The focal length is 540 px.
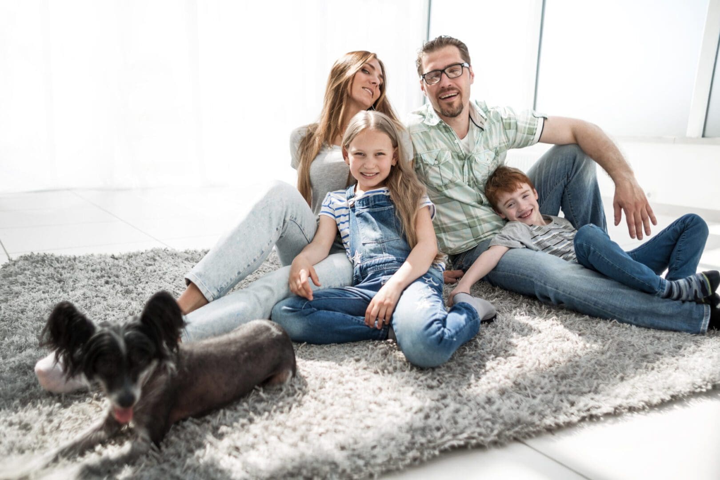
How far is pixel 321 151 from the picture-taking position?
1.81 metres

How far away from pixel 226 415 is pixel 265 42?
155 inches

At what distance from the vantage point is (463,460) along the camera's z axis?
90 cm

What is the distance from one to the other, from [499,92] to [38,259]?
4.05 metres

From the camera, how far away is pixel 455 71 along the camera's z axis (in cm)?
176

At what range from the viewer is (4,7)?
338 centimetres

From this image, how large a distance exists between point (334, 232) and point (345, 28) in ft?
12.1

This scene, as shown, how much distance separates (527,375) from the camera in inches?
45.8

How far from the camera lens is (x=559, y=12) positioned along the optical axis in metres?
4.29

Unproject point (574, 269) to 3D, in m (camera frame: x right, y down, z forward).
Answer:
(0.63, 0.09, 1.58)

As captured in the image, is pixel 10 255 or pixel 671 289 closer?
pixel 671 289

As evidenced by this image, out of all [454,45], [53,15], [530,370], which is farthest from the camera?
[53,15]

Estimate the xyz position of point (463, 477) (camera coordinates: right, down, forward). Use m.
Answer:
(0.16, 0.37, 0.85)

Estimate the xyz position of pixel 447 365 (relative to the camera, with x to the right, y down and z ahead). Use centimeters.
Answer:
(20, 28, 121)

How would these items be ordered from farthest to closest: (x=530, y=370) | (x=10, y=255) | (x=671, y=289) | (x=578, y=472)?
(x=10, y=255) → (x=671, y=289) → (x=530, y=370) → (x=578, y=472)

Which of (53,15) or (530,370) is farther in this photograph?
(53,15)

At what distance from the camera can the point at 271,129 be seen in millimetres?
4543

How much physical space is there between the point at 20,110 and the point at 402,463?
12.3 ft

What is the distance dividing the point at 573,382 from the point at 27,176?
3782 millimetres

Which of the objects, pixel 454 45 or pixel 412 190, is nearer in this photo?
pixel 412 190

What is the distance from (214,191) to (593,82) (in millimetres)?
2987

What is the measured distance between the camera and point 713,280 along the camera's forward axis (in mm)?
1412

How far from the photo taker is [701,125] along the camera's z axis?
3.41 meters
